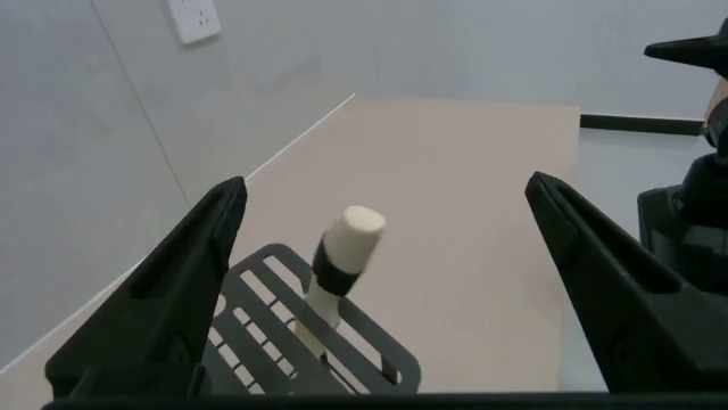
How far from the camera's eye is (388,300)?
0.469 meters

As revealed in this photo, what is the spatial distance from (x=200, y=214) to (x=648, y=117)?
2478 millimetres

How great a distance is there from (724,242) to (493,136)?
457 mm

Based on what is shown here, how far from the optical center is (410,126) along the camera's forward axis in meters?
0.906

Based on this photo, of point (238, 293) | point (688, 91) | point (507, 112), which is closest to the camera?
point (238, 293)

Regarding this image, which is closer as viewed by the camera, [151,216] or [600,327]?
[600,327]

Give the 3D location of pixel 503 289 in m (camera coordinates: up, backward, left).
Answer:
(-0.099, -0.466, -0.178)

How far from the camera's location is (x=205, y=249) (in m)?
0.095

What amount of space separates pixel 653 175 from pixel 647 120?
41.2 cm

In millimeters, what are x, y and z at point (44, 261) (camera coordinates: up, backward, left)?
(-65, -476, 409)

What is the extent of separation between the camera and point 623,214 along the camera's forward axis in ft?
5.186

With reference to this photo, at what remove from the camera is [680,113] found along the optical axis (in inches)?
74.80

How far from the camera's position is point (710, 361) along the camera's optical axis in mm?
65

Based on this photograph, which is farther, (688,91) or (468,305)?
(688,91)

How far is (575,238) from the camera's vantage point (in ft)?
0.331

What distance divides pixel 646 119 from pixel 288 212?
2.155 meters

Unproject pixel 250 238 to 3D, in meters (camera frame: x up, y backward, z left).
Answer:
(-0.045, -0.604, 0.181)

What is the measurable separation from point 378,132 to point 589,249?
2.731ft

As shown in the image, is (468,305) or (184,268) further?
(468,305)

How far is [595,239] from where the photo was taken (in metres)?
0.095

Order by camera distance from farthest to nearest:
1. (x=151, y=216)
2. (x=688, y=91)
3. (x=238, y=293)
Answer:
(x=688, y=91) > (x=151, y=216) > (x=238, y=293)

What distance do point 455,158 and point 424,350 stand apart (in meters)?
0.452

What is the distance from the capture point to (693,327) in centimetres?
7.1
